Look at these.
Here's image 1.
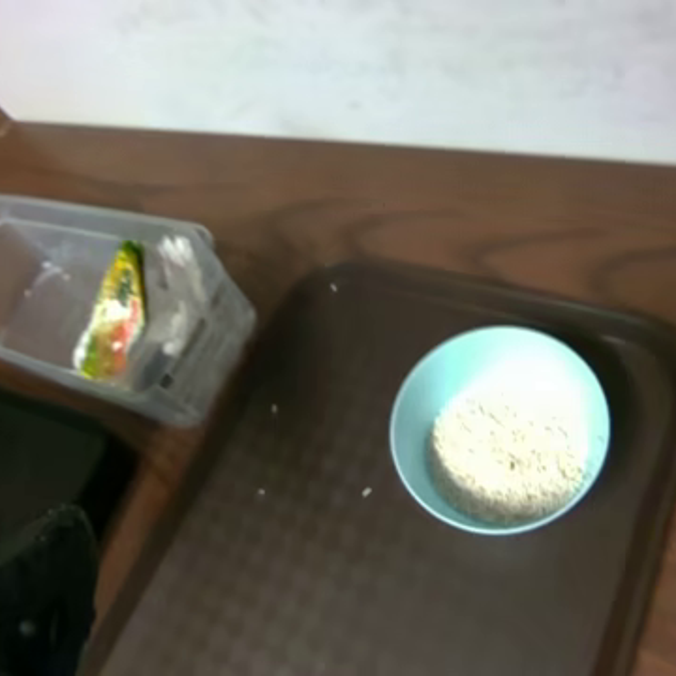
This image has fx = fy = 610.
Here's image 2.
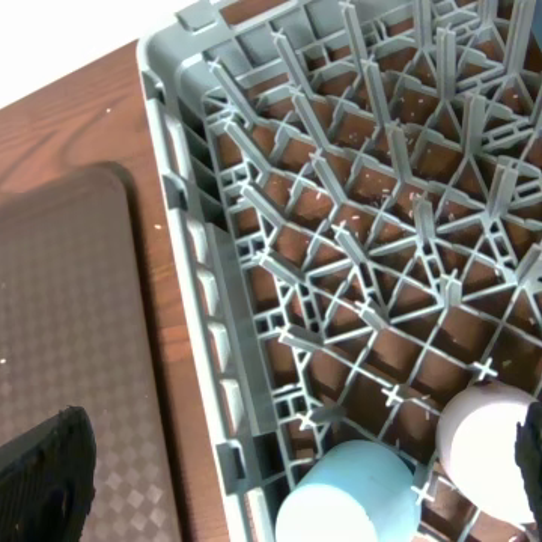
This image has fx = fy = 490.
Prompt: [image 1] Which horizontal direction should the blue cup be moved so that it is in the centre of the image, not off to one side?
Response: Left.

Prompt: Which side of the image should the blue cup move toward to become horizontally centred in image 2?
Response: Left.

